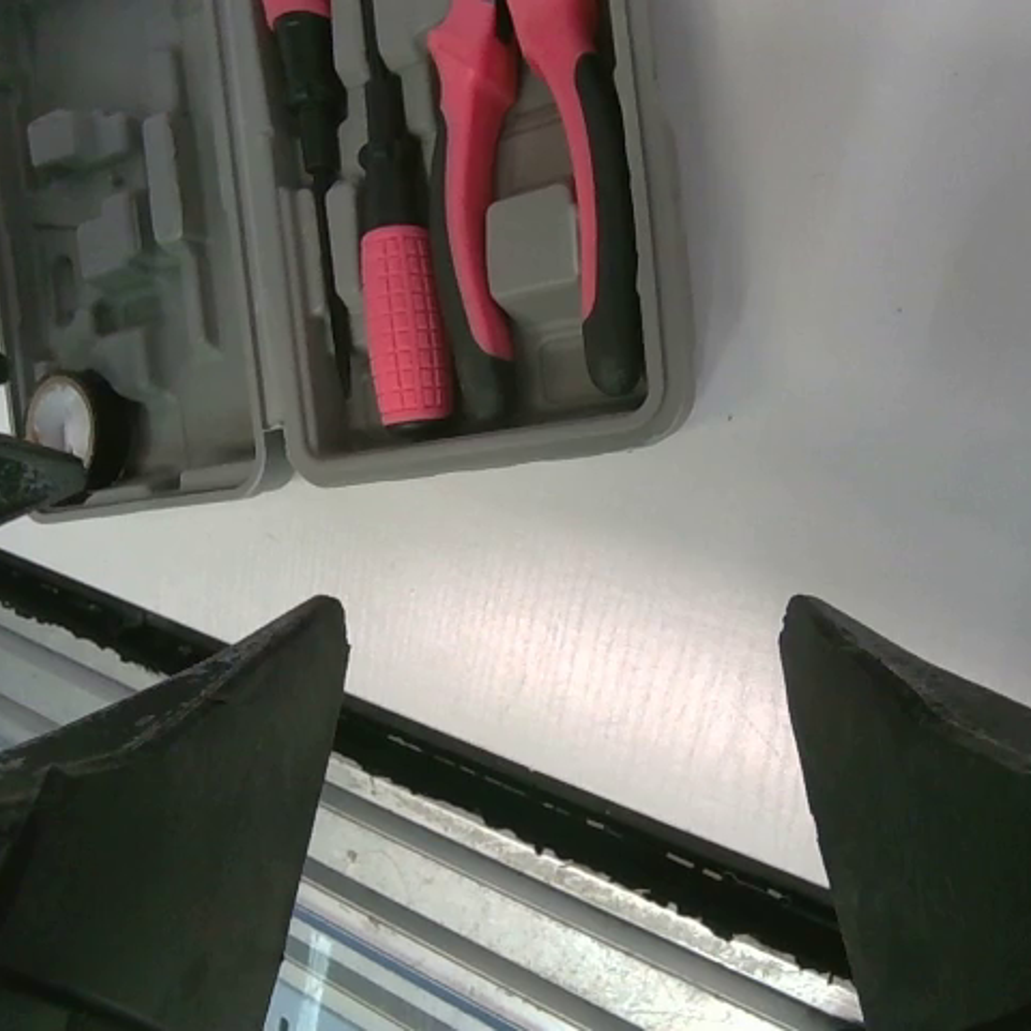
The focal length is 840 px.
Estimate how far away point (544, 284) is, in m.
0.209
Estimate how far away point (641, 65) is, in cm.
19.0
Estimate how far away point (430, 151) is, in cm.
22.9
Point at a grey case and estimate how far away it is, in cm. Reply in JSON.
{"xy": [147, 226], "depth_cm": 27.7}
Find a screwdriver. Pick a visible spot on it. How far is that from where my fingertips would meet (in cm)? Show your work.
Where the fingertips would meet: at (561, 609), depth ≈ 14.9 cm
Screwdriver: at (409, 355), depth ≈ 22.3 cm
Forward = object depth - fingertip depth = 22.3 - 14.9 = 7.4 cm
Right of the fingertips ≈ -4.1 cm
Down from the fingertips ≈ -5.9 cm
Distance = √(forward² + right² + down²) = √(7.4² + (-4.1)² + (-5.9)²) = 10.3 cm
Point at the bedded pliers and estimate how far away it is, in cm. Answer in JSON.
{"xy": [475, 44], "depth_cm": 20.7}
